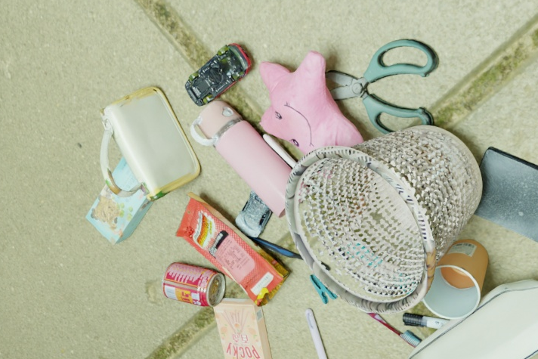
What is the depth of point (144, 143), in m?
1.051
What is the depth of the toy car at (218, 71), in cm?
104.2
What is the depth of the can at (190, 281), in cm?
120.8
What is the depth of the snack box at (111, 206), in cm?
120.8
